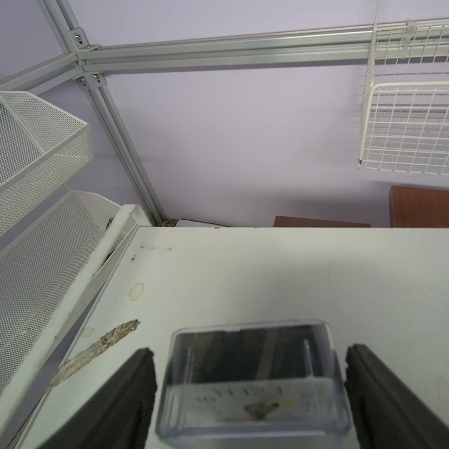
From the lens, the silver-grey square clock is about 8 centimetres away.
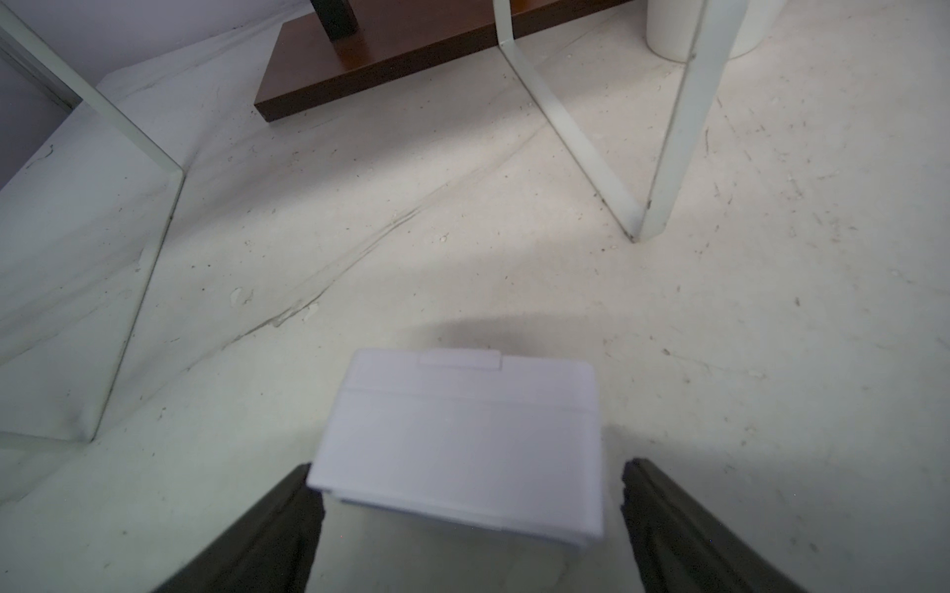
From the lens, the white square alarm clock at (462, 441) is about 7 centimetres away.
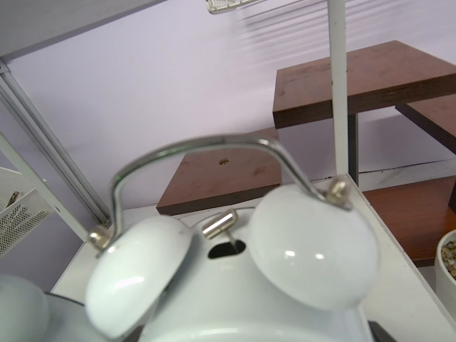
From the lens, the brown stepped stand at (368, 80) is about 21 centimetres away.
